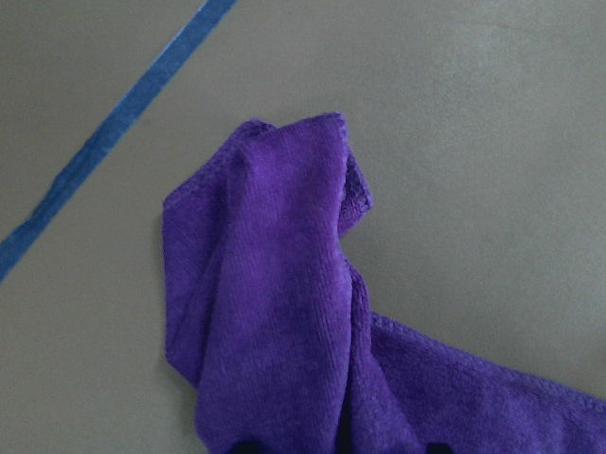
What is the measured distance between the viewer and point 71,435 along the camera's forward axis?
15.7 cm

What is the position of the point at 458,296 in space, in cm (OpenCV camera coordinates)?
(6.1, 2.8, 17.3)

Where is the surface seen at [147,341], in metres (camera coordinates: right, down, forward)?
(-0.058, 0.043, 0.163)

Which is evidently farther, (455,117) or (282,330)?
(455,117)

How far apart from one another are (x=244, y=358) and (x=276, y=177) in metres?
0.058

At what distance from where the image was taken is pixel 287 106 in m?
0.178

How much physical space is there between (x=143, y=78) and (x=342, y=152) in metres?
0.090

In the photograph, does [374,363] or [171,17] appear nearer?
[374,363]

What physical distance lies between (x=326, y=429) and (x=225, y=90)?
13.1 cm

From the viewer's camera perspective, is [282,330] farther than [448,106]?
No

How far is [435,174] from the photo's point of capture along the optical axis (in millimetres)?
179

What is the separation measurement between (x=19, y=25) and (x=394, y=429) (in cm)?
20.8

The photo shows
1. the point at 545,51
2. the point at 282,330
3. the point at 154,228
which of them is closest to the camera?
the point at 282,330

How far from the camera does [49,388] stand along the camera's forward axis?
0.521 feet

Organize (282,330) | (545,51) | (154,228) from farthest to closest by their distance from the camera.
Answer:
(545,51), (154,228), (282,330)

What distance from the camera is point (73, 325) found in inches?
6.38

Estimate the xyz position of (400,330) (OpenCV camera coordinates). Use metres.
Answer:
(0.037, 0.040, 0.167)

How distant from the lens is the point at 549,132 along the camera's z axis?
0.185 m

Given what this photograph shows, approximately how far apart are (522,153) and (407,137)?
4.9cm

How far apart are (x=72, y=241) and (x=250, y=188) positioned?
78 mm

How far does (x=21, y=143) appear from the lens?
169mm

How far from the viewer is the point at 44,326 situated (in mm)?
161

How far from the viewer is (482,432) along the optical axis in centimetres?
16.3
